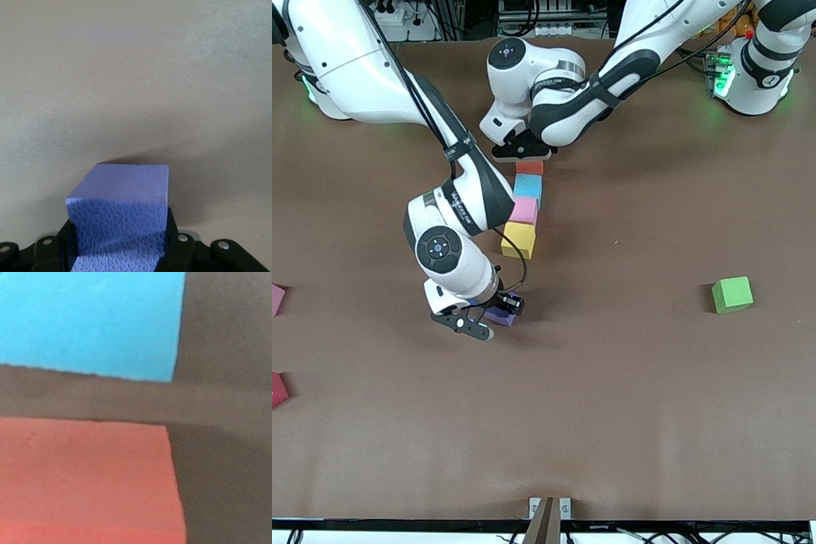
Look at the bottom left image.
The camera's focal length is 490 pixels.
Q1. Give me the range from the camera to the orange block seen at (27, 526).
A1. 87 mm.

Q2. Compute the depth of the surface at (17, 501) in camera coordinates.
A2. 94 mm.

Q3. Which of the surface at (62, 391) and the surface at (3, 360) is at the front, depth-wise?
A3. The surface at (3, 360).

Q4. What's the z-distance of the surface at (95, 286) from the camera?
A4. 99 mm.

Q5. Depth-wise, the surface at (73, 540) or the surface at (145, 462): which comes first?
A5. The surface at (73, 540).

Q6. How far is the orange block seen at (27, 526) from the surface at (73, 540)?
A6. 9 mm.

